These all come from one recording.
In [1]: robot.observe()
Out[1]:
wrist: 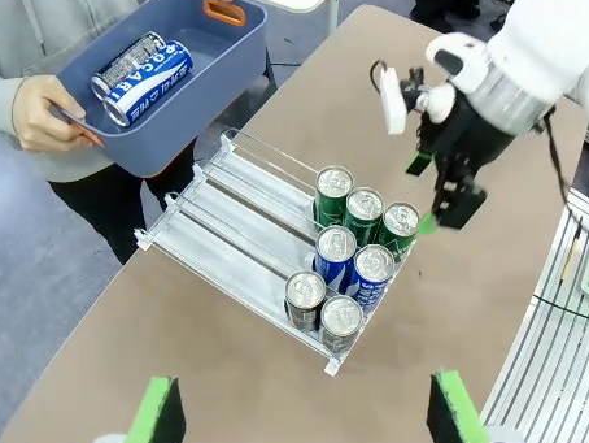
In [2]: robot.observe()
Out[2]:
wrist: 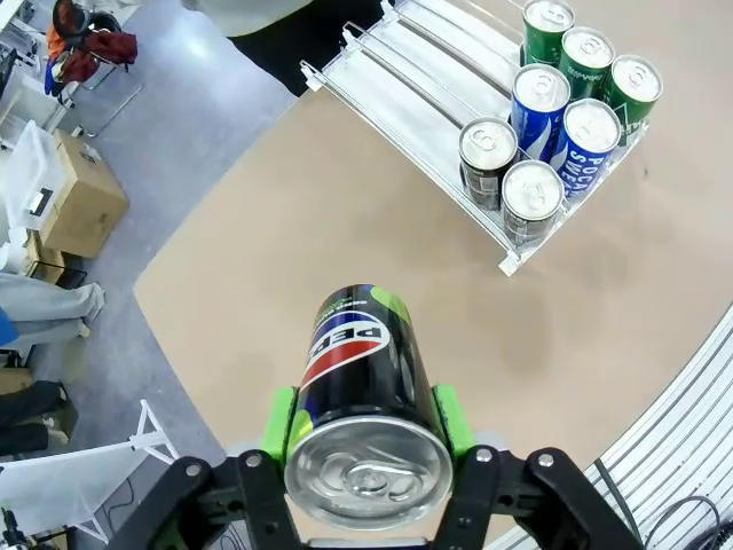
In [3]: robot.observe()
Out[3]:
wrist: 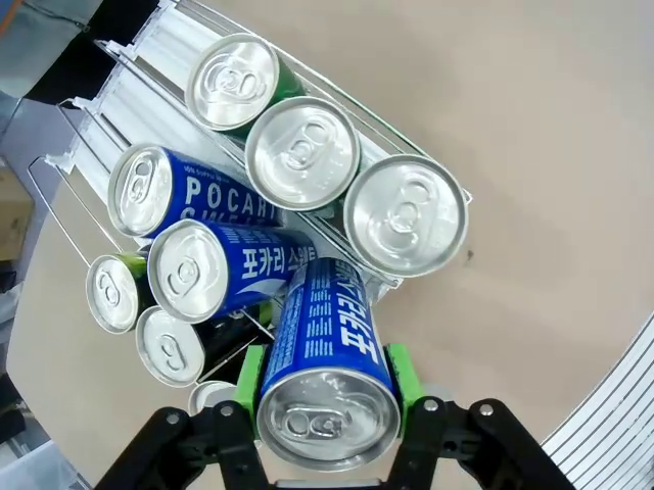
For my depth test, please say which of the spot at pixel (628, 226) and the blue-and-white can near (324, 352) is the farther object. My answer is the spot at pixel (628, 226).
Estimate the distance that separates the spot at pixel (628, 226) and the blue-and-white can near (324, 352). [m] About 0.303 m.
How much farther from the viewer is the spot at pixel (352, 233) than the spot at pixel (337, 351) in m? Something like 0.040 m.
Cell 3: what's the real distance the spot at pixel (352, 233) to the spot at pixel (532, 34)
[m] The distance is about 0.268 m.
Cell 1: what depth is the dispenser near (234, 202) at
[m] 0.775 m, roughly.
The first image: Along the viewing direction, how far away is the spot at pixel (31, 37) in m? 0.539 m from the camera.
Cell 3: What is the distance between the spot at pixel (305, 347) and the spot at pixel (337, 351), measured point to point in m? ~0.012 m
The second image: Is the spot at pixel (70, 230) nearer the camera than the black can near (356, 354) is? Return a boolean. false
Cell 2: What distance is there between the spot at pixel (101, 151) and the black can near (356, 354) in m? They're about 2.569 m apart.
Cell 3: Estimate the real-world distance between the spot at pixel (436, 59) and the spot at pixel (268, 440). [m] About 0.297 m.
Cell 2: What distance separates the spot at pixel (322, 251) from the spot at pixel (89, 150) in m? I get 2.119 m.
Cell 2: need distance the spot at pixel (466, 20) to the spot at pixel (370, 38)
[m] I get 0.139 m.
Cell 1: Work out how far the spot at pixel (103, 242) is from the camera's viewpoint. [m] Somewhere near 1.752 m.
